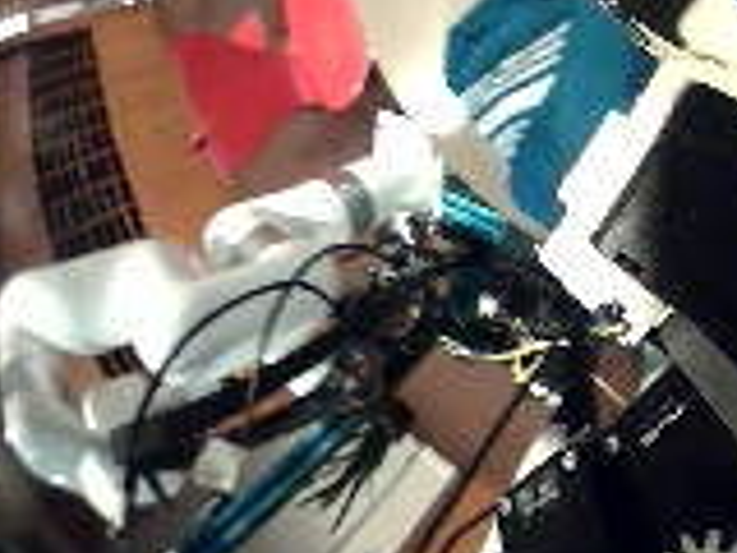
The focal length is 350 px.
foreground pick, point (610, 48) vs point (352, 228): point (610, 48)
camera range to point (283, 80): 112.7 cm
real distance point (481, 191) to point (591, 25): 27.6 cm
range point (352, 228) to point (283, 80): 92.5 cm
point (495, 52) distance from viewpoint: 18.5 cm
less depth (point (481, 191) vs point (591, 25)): point (591, 25)
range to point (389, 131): 54.2 cm
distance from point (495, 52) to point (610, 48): 8.2 cm
